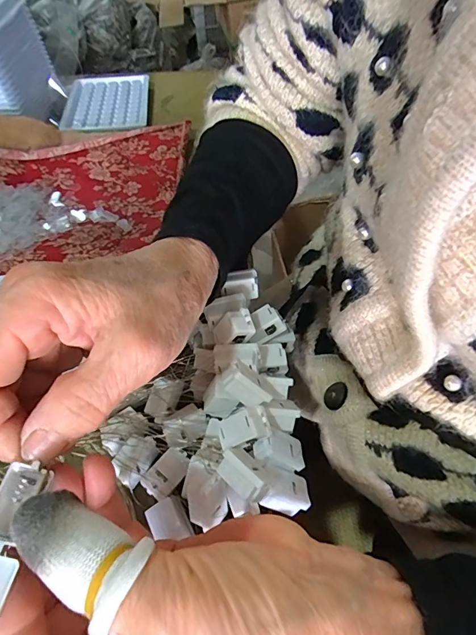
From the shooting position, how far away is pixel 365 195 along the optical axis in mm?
207

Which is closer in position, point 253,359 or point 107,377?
point 107,377

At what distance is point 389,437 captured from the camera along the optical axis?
0.27 metres

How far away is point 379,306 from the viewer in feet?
0.70

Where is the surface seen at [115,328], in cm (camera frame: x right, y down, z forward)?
(-4.6, 0.4, 15.1)

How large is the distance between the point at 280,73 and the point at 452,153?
19.0 centimetres

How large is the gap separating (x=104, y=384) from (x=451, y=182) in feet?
0.43

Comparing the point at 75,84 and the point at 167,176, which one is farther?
the point at 75,84

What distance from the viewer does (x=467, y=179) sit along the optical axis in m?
0.12

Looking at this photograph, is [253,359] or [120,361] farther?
[253,359]

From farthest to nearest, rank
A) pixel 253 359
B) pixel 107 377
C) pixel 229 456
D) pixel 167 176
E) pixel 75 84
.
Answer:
1. pixel 75 84
2. pixel 167 176
3. pixel 253 359
4. pixel 229 456
5. pixel 107 377

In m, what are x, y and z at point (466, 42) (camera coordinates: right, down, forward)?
(0.067, -0.080, 0.118)

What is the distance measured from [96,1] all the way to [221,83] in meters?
1.50

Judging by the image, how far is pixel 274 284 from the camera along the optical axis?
1.463ft

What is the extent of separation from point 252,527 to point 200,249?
126 mm

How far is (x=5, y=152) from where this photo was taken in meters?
0.40

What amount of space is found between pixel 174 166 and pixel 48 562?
1.196 feet

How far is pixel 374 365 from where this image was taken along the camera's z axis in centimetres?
20.9

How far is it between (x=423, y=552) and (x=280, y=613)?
19.8 cm

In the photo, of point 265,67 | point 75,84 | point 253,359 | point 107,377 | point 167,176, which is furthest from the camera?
point 75,84

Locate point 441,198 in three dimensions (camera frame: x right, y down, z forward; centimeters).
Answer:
(6.1, -3.6, 12.1)

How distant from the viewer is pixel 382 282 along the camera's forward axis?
0.22 metres

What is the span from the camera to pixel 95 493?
0.17m
